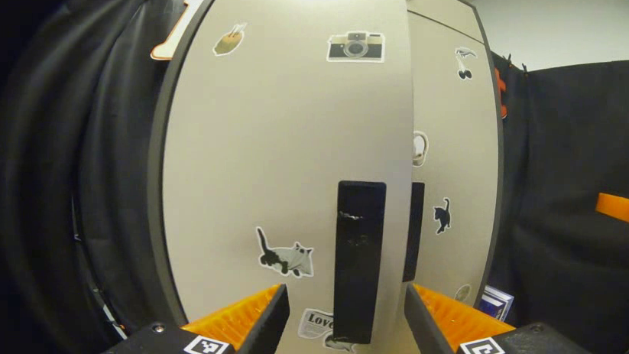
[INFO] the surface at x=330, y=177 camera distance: 18cm
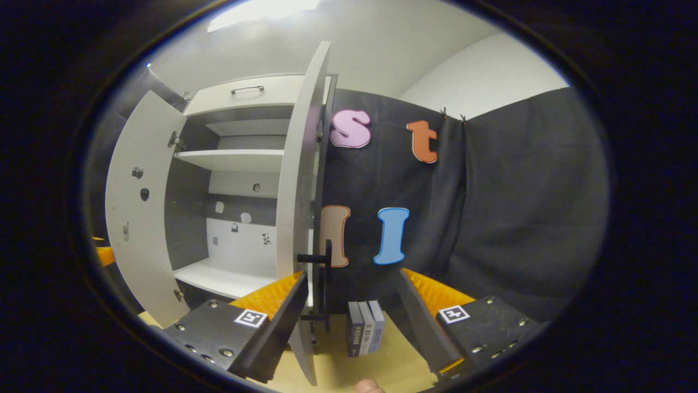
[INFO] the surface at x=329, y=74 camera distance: 42cm
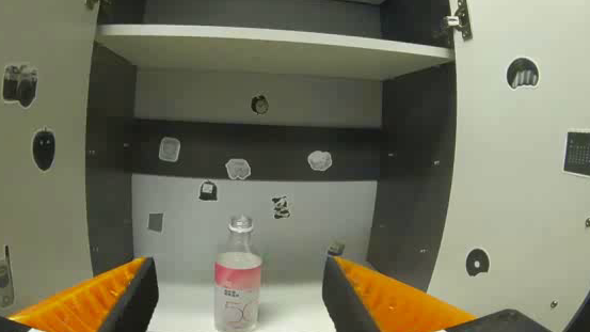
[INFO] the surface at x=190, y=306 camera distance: 47cm
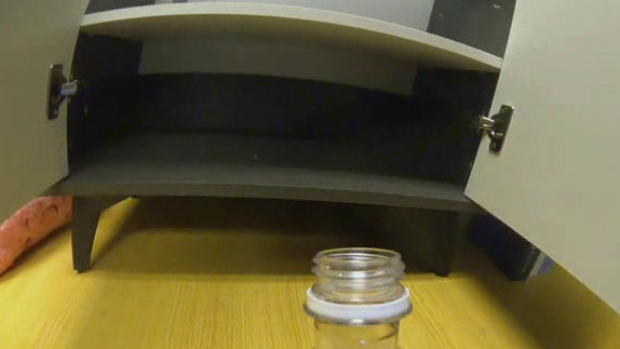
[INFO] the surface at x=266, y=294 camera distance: 31cm
